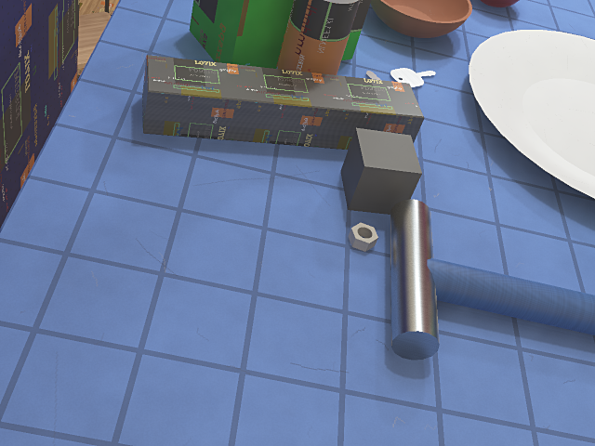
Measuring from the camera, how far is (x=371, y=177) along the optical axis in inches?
19.28

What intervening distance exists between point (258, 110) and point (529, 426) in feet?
0.874

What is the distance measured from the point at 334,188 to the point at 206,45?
17.3 cm

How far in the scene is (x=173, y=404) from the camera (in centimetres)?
37.6

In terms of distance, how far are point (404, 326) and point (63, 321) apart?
185 mm

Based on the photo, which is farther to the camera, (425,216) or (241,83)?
(241,83)

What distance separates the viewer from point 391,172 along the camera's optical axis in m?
0.488

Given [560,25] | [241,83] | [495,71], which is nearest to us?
[241,83]

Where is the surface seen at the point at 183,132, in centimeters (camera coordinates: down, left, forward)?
(-6.3, 7.9, 52.1)

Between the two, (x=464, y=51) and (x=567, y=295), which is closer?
(x=567, y=295)

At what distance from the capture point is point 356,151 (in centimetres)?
50.4

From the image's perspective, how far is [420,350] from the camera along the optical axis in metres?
0.424

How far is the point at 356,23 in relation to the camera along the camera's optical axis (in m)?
0.620

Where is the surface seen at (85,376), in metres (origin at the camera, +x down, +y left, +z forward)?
(0.077, 0.107, 0.375)

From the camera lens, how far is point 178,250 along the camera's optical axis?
449 millimetres

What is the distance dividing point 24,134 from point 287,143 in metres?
0.587

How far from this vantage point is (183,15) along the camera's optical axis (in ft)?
2.091
